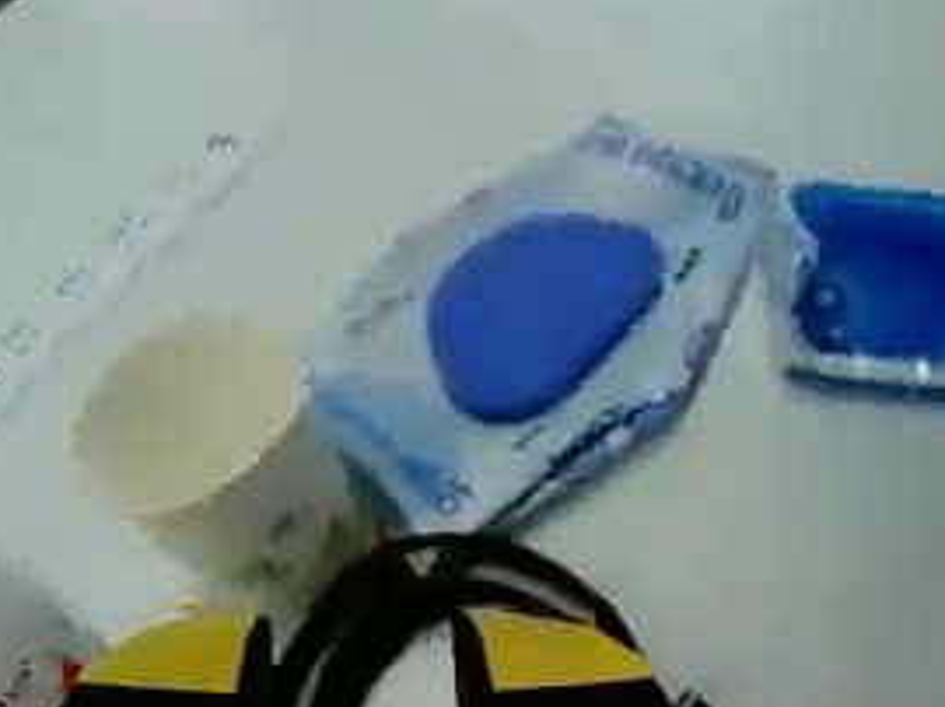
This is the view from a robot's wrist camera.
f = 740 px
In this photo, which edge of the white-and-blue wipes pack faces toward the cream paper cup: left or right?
Left.
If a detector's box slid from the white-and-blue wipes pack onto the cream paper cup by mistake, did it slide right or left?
Left.
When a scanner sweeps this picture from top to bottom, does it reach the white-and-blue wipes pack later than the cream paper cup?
No.
